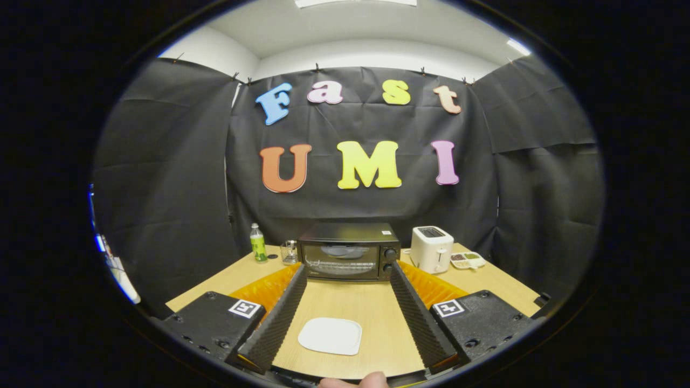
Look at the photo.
(1) Which is at a greater distance from the camera, the point at (494, 143) or the white toaster seen at (432, 248)?
Solution: point at (494, 143)
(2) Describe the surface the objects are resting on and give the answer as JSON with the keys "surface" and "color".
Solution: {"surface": "table", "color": "light tan"}
(3) Compare the depth of the tabletop seen at (372, 307) and the point at (319, 111). Which is farther?
Solution: point at (319, 111)
(4) Estimate the distance from the camera to the green bottle seen at (257, 244). [mm] Leave out the unit.
Solution: 663
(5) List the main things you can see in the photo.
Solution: I can see a black toaster oven, a white toaster, a bottle with a green label, a glass, a flat white board, a gripper and colourful letters on a black curtain.
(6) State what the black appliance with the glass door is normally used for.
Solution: It is a toaster oven, normally used for toasting, baking or heating food.
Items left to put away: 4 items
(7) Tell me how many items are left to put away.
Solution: There are 4 items left to put away.
